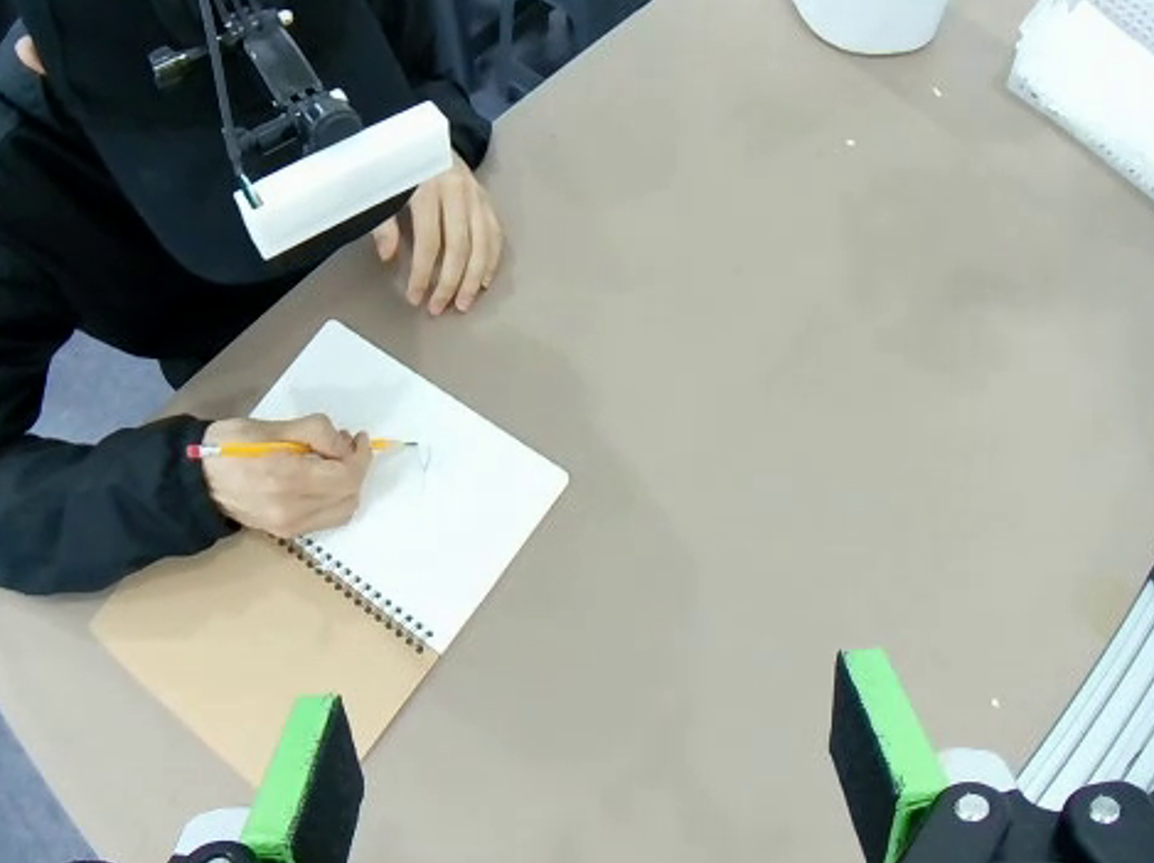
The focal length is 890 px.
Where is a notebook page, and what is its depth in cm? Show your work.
Pixel: (449, 512)
Edges: (330, 557), (448, 397)
Size in pixels = sqrt((448 - 330)^2 + (557 - 397)^2) = 199 px
Real size: about 13.2 cm
Distance = focal length * real size / size in pixels = 890 * 13.2 / 199 = 59.0 cm
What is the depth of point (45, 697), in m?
0.55
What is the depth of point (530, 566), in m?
0.55
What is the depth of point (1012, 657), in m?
0.50
